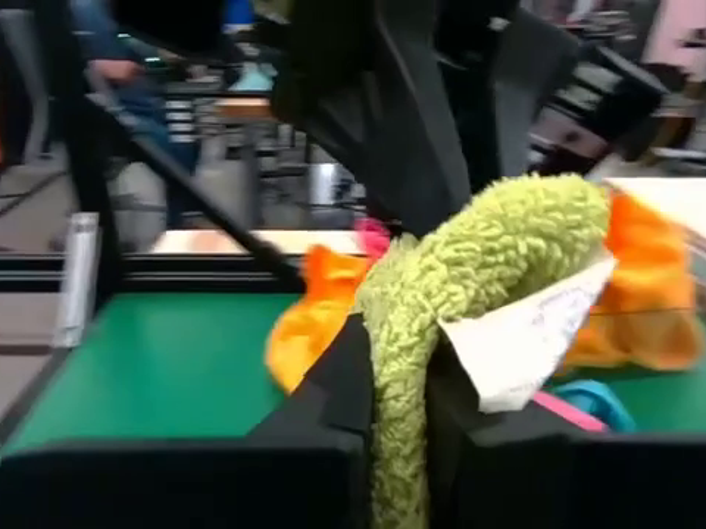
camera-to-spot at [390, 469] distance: 0.076 m.
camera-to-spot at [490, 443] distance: 0.056 m.
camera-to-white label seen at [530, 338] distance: 0.074 m.
